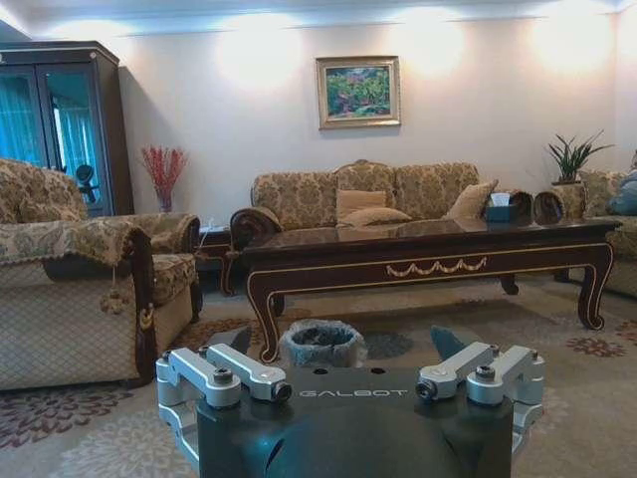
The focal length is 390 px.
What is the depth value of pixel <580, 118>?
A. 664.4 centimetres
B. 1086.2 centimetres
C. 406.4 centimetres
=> C
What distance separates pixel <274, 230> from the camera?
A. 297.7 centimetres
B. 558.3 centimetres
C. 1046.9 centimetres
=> A
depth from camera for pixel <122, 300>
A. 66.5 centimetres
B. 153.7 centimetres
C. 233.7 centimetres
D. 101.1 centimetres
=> B
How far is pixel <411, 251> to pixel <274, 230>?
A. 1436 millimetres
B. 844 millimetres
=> A
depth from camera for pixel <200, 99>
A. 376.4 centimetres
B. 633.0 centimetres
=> A
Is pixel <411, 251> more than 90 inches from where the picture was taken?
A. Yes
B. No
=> B
